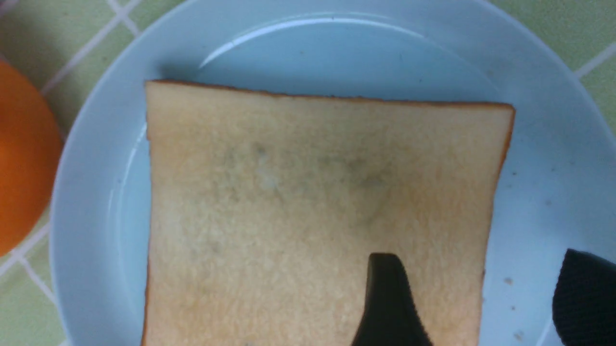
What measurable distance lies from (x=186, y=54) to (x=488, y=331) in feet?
0.468

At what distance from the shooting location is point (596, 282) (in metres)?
0.100

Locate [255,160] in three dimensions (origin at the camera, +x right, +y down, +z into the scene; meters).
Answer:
(-0.018, -0.006, 0.140)

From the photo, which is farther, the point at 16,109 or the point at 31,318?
the point at 31,318

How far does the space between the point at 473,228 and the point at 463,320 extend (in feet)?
0.101

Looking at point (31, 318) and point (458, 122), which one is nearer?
point (458, 122)

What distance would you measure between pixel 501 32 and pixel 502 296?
0.289 feet

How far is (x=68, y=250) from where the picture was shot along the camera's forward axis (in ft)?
0.520

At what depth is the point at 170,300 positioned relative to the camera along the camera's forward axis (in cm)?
14.5

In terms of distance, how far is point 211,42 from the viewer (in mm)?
151

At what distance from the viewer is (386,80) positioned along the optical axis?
0.148 meters

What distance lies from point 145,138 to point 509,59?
0.128 m

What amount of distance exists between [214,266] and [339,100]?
0.068 metres

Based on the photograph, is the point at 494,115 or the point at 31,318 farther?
the point at 31,318

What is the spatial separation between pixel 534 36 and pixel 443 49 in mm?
27

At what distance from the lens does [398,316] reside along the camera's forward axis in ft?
0.293

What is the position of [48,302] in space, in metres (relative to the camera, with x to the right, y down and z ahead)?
(-0.104, 0.049, 0.173)

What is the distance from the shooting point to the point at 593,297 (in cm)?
9.8

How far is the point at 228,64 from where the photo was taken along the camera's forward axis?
0.154 meters

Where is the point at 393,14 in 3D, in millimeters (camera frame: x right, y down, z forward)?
(27, -53, 142)

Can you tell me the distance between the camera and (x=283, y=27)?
0.149m
